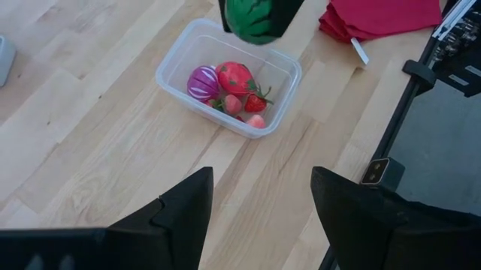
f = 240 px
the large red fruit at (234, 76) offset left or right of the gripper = Left by 2.2 cm
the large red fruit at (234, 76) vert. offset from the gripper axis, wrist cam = Up by 1.8 cm
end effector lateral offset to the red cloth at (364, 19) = Right by 20.5 cm
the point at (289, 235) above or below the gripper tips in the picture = Below
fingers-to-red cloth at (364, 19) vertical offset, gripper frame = Up by 10.6 cm
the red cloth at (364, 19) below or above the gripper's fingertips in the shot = Above
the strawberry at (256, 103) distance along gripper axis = 26.7 cm
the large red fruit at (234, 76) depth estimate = 35.6 cm
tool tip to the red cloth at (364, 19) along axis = 37.6 cm
